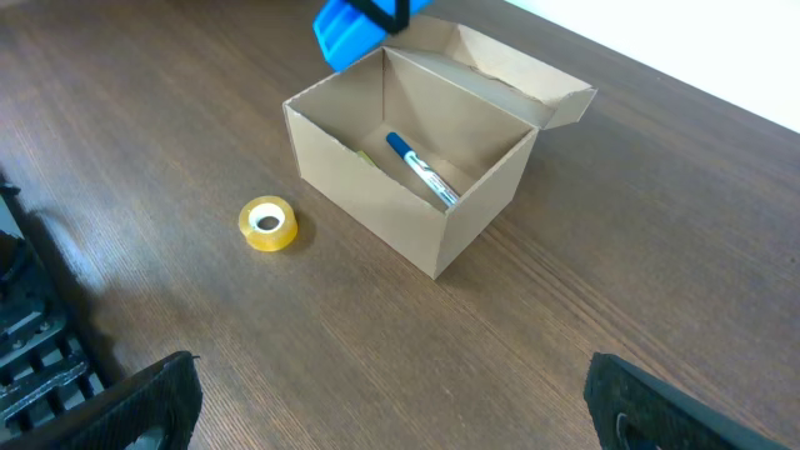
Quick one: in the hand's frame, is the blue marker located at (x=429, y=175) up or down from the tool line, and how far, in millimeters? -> Go 66 mm down.
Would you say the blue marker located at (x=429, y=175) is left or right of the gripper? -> Right, that's it.
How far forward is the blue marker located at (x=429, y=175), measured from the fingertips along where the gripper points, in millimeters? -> 355 mm along the approach axis.
